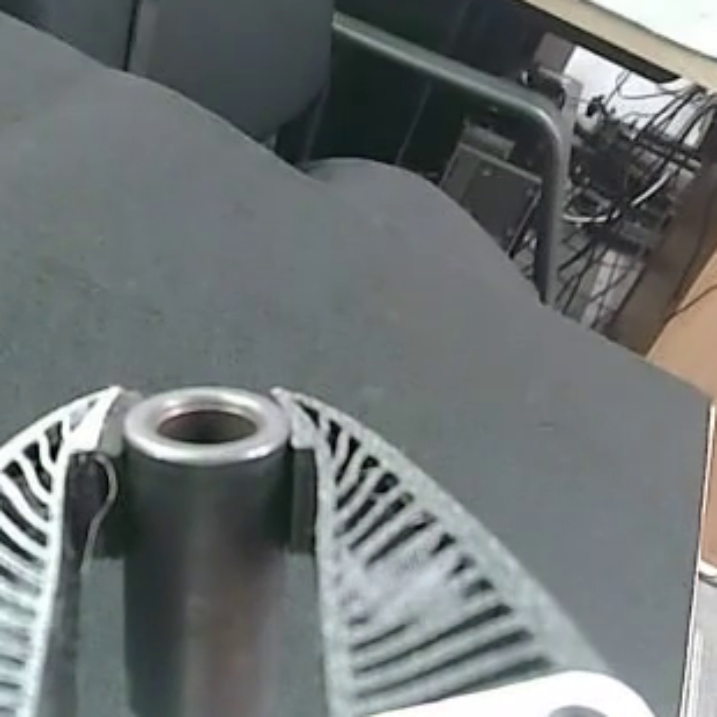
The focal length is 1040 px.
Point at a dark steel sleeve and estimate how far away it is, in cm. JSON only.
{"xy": [204, 558], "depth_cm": 12.1}
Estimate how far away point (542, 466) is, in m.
0.41
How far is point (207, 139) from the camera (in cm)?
51.5
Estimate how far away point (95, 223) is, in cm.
42.3
